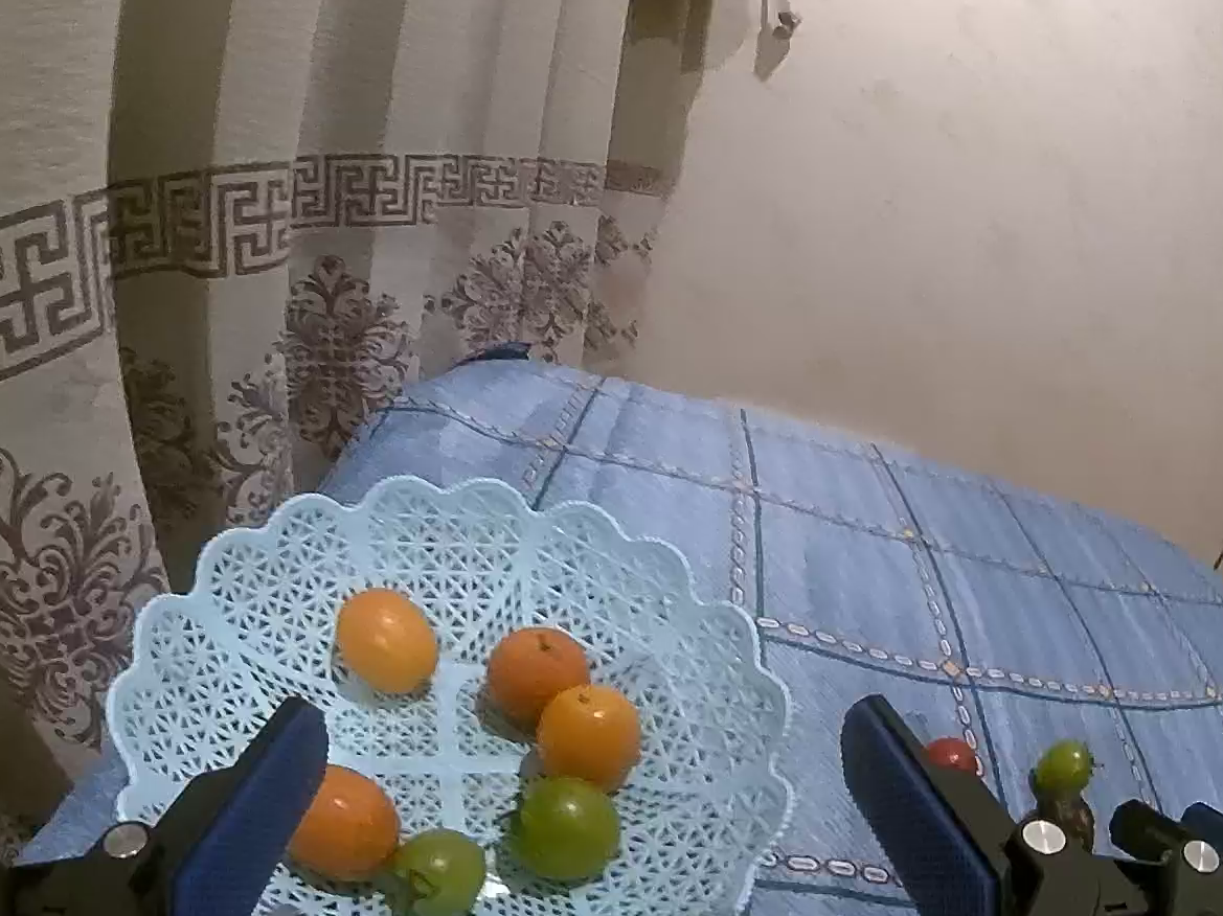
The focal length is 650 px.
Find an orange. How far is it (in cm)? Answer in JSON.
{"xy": [385, 639], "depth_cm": 22.6}
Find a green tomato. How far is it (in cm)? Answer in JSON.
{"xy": [565, 832], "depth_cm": 17.5}
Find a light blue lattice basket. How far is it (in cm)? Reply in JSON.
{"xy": [217, 653], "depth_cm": 20.3}
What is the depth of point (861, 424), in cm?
111.7
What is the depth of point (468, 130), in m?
0.484
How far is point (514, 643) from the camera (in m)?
0.232
